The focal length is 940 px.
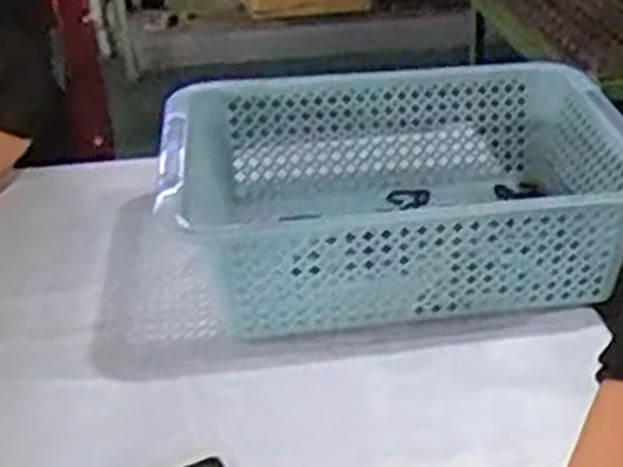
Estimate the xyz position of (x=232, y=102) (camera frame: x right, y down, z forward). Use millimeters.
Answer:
(-72, -123, 913)

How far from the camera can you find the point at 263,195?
94.5cm

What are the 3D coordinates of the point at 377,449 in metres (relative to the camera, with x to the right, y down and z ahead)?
(0.044, 0.147, 0.629)

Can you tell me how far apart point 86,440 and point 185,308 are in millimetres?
165

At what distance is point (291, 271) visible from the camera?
0.705 meters

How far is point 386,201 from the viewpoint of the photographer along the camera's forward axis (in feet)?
3.098

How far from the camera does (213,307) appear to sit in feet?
2.579

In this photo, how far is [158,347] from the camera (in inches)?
29.56

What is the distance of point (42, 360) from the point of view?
0.740 m

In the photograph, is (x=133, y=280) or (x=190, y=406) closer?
(x=190, y=406)

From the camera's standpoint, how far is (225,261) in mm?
688

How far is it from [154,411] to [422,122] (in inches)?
16.05

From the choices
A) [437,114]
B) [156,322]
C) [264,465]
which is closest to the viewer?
[264,465]

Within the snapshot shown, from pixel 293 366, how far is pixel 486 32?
5.263 feet

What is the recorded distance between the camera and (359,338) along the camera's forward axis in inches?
28.92

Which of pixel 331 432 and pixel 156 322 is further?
pixel 156 322

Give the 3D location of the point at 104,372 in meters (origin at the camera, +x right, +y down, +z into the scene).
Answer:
(-0.153, 0.104, 0.724)

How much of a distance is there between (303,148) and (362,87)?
3.25 inches

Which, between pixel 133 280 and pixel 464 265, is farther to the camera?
pixel 133 280

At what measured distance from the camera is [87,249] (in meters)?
0.890

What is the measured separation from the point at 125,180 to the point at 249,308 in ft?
1.254

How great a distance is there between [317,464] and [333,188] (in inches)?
14.73

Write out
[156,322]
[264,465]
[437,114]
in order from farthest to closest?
[437,114]
[156,322]
[264,465]
